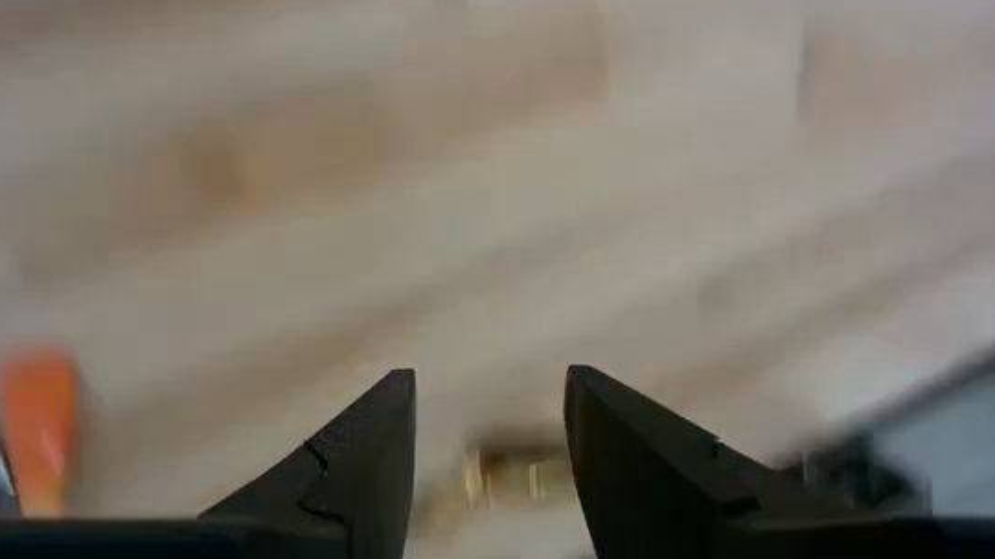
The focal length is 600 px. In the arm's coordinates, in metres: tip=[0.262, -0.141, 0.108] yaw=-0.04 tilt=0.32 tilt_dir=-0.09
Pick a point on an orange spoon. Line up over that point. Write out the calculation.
Orange spoon: pixel (37, 372)
Where the gripper would land: (364, 228)
Error right in the image ~ -0.112 m
Error up in the image ~ -0.038 m
Image right, in the arm's axes = (cos(yaw), sin(yaw)) = (cos(-0.04), sin(-0.04)) = (0.999, -0.040)
Image up, in the arm's axes = (-sin(yaw), cos(yaw)) = (0.040, 0.999)
Move = error right * image right + error up * image up = -0.112 * (0.999, -0.040) + (-0.038) * (0.040, 0.999) = (-0.113, -0.033) m
Target = tip + move = (0.262, -0.141) + (-0.113, -0.033) = (0.149, -0.174) m
Length of the move = sqrt((-0.113)**2 + (-0.033)**2) = 0.118 m
Lined up already (within 0.02 m)? 0.118 >= 0.02, so no
